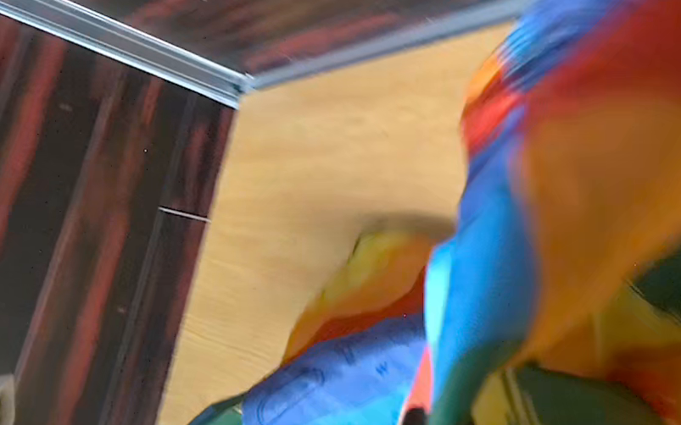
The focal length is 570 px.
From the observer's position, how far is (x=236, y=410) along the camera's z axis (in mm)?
372

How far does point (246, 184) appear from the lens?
2.606ft

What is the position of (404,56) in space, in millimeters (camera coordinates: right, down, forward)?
(70, -155, 580)

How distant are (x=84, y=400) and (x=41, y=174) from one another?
28.1 cm

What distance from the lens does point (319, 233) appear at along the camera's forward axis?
63.2 cm

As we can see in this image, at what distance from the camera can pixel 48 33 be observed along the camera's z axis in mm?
801

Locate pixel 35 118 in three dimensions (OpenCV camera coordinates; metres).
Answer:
(-0.385, -0.121, 0.799)

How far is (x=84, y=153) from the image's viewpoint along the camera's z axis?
2.736ft

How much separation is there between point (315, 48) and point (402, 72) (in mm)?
187

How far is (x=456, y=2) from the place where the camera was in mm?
526

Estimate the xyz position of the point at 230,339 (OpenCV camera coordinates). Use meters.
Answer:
(-0.120, 0.133, 0.731)

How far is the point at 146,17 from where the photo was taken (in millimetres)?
753

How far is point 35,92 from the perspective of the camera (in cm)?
79.8

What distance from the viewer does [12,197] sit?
0.790 m

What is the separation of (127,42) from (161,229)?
256 millimetres
